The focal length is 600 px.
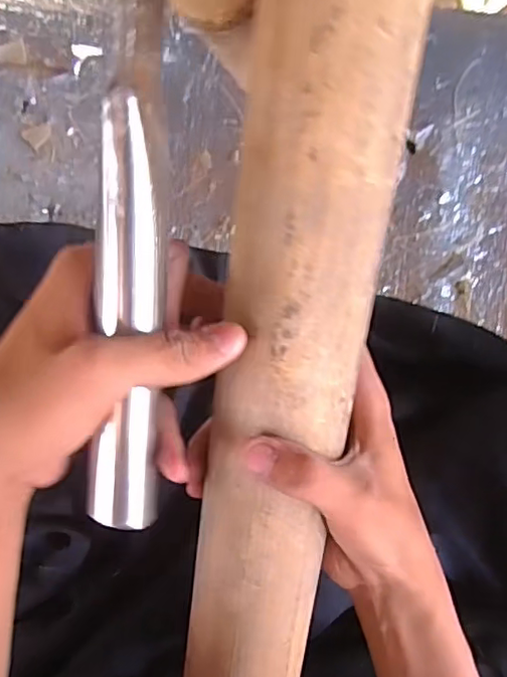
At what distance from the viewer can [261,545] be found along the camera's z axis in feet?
0.924

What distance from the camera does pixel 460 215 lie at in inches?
26.98

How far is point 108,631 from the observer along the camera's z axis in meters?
0.389

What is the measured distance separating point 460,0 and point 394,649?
4.428 feet

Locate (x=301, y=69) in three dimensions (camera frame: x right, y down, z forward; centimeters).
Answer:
(1.7, -9.8, 25.1)

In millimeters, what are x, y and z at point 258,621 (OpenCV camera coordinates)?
(3, 146, 289)

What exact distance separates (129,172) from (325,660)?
0.364m

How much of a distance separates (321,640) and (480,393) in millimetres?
241

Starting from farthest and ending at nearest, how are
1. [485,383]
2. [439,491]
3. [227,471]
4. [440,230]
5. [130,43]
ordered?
[440,230] → [485,383] → [439,491] → [227,471] → [130,43]

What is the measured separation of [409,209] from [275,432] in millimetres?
477

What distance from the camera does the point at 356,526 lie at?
0.900ft

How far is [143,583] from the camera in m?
0.397

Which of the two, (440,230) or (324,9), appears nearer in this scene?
(324,9)

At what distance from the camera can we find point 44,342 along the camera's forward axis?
0.799 feet

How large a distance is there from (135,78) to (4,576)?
0.763 feet

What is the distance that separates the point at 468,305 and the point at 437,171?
151mm

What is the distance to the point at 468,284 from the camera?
0.663m

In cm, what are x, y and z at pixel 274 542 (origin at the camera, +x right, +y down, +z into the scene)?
(1.0, 10.1, 28.1)

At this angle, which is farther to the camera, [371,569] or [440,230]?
[440,230]

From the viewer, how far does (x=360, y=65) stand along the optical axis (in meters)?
0.248

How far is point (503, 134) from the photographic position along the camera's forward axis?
2.323 feet

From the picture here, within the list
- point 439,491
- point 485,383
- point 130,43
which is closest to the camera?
point 130,43

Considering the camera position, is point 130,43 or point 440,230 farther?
point 440,230
